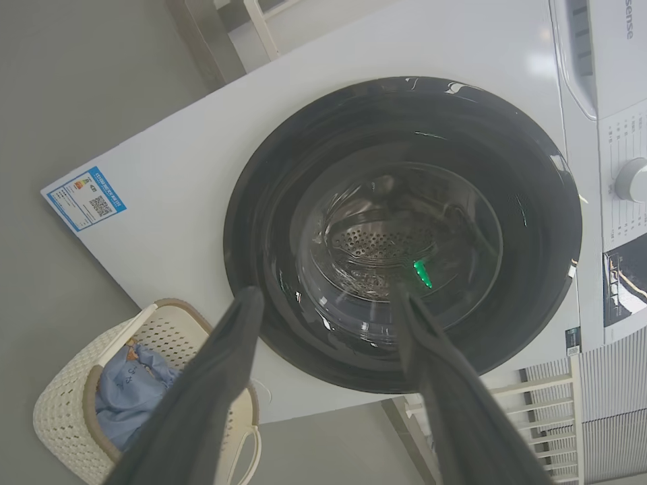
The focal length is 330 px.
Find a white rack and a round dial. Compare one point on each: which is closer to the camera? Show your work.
White rack: pixel (550, 417), depth ≈ 179.2 cm
Round dial: pixel (638, 180), depth ≈ 41.0 cm
Depths: 41.0 < 179.2
Closer to the camera: round dial
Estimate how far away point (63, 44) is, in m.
0.643
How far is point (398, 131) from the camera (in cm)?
38.6
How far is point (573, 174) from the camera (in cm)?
42.0
